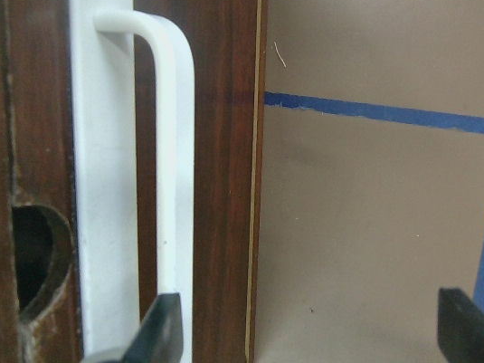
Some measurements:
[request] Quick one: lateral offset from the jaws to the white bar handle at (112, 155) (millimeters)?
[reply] left 73mm
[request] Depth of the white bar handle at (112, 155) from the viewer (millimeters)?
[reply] about 156mm
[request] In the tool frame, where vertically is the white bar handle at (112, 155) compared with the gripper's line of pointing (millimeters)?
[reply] up 56mm
